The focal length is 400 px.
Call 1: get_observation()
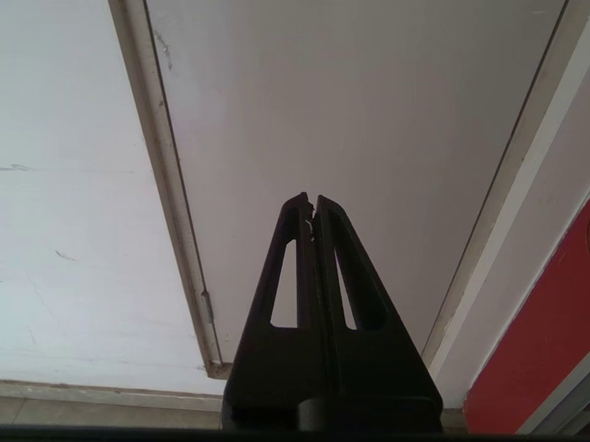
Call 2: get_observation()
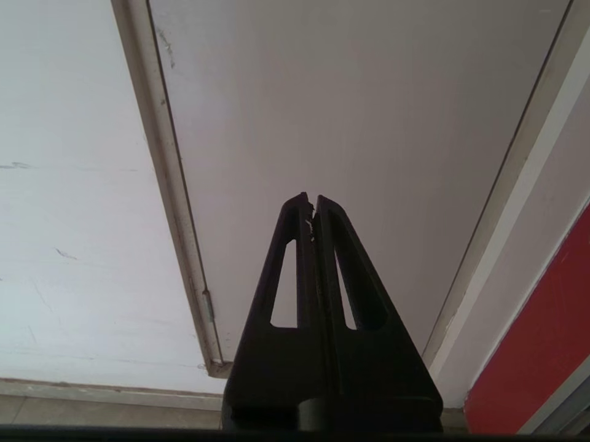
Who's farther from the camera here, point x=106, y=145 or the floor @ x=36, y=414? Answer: the floor @ x=36, y=414
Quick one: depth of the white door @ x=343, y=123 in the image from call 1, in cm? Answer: 59.0 cm
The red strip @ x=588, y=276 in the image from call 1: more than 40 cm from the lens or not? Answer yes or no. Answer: yes
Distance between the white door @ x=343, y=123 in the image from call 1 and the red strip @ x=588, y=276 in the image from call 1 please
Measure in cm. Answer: 42.5 cm
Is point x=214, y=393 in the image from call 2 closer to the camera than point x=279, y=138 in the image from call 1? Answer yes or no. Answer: no
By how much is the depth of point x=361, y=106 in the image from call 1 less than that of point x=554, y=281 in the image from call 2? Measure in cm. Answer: 10.8 cm
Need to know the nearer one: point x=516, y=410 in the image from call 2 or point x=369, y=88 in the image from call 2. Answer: point x=369, y=88 in the image from call 2
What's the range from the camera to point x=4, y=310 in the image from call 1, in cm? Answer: 89.2 cm
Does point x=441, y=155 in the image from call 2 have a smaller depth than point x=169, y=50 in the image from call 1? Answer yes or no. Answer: no
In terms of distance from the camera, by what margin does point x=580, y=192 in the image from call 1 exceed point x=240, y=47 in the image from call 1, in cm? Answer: 8.1 cm
